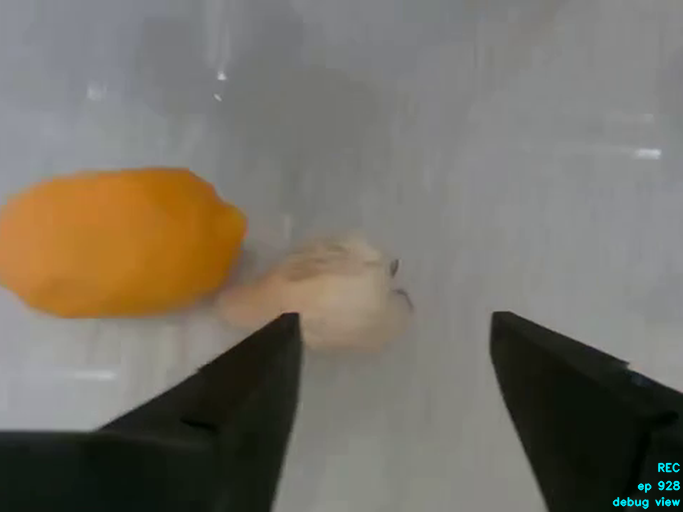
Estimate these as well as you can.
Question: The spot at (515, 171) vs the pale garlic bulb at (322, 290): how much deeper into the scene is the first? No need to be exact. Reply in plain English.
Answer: Behind the pale garlic bulb at (322, 290), at a greater camera distance, sits the spot at (515, 171), by 58mm.

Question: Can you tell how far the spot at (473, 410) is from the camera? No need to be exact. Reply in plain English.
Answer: Along the camera's viewing axis, the spot at (473, 410) is 174mm out.

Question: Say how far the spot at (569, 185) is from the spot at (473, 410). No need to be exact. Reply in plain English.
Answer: The actual distance between the spot at (569, 185) and the spot at (473, 410) is close to 105mm.

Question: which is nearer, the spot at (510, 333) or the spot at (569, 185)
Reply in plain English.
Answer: Of the spot at (510, 333) and the spot at (569, 185), the one in front from the camera's view is the spot at (510, 333).

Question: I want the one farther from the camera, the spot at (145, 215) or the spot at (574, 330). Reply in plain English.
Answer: Of the spot at (145, 215) and the spot at (574, 330), the more remote from the camera is the spot at (574, 330).

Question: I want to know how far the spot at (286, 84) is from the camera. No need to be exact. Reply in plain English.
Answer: The distance between the camera and the spot at (286, 84) comes out to 189mm.

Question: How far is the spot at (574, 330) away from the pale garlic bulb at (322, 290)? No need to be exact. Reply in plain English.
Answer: Straight-line distance, the spot at (574, 330) to the pale garlic bulb at (322, 290): 113mm.

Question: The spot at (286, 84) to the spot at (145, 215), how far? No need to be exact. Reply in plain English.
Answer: The vector from the spot at (286, 84) to the spot at (145, 215) has a length of 91mm.

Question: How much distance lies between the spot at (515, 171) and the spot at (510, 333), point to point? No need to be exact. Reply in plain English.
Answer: The vector from the spot at (515, 171) to the spot at (510, 333) has a length of 122mm.

